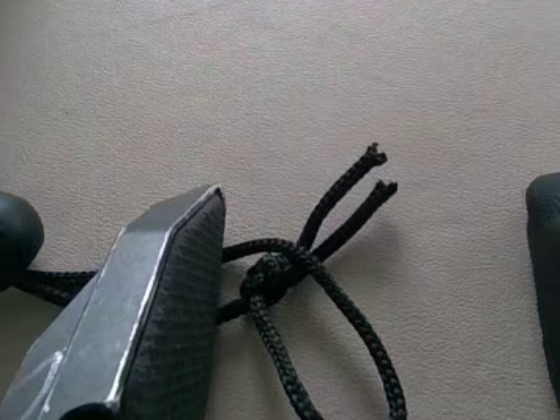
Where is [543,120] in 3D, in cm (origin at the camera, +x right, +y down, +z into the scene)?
(5.1, -1.7, 11.7)

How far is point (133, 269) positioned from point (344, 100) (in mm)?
64

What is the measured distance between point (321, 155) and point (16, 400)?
0.070 metres

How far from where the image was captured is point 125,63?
13.1 cm

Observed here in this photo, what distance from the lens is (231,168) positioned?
117 mm

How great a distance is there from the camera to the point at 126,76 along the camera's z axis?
13.0 centimetres

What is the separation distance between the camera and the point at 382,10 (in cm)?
13.3

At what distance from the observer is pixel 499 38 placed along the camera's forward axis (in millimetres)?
127

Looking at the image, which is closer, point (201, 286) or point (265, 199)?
point (201, 286)

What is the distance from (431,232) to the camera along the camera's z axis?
0.107 meters

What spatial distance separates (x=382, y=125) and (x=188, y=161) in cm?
3.7

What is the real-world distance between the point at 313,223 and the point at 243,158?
0.87 inches

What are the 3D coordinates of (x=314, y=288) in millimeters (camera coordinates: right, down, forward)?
(6, 13, 102)

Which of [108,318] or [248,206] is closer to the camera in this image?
[108,318]

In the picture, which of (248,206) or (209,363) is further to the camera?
(248,206)

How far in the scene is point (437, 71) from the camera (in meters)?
0.124

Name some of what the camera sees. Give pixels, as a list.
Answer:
- slack cord (322, 308)

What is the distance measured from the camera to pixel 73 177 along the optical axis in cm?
11.8
